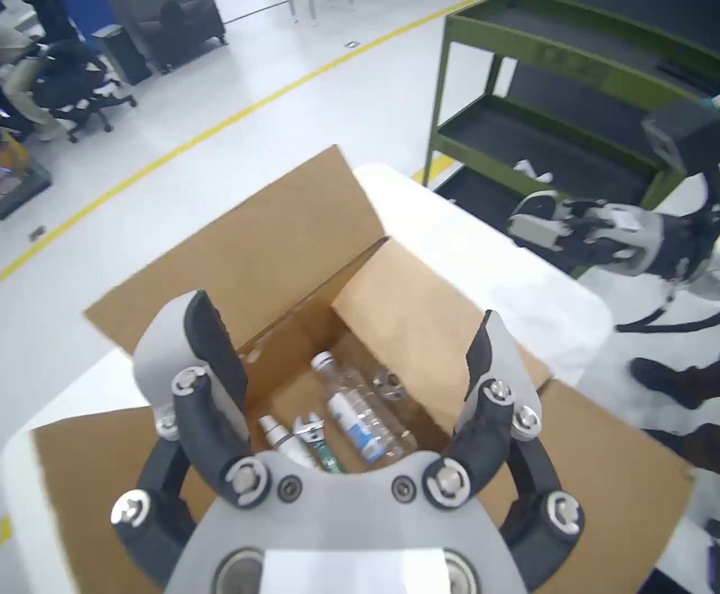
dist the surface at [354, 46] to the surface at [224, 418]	3.19 metres.
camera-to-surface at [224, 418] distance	0.08 metres.
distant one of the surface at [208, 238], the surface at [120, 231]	The surface at [120, 231].
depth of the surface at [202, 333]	0.09 metres.
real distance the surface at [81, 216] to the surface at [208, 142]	0.93 metres.
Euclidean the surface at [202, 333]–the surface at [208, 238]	0.20 metres.
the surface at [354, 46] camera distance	2.28 metres.
